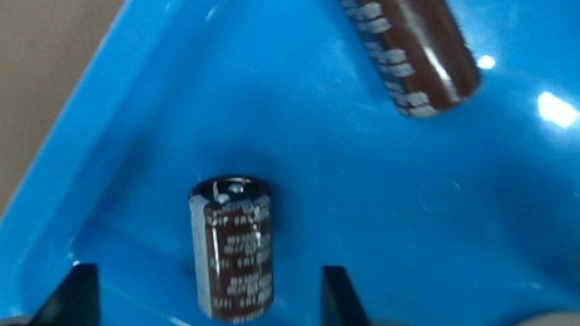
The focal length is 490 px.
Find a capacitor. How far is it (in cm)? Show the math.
Location: (233, 247)
Edge pixels: (229, 176), (233, 322)
Size in pixels = √((233 − 229)² + (322 − 176)²) = 146 px
Real size ≈ 5.3 cm
Distance = focal length × real size ÷ size in pixels = 490 × 5.3 ÷ 146 = 17.8 cm
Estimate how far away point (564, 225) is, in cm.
19.6
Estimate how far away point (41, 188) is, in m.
0.154
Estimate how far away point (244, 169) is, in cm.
18.9
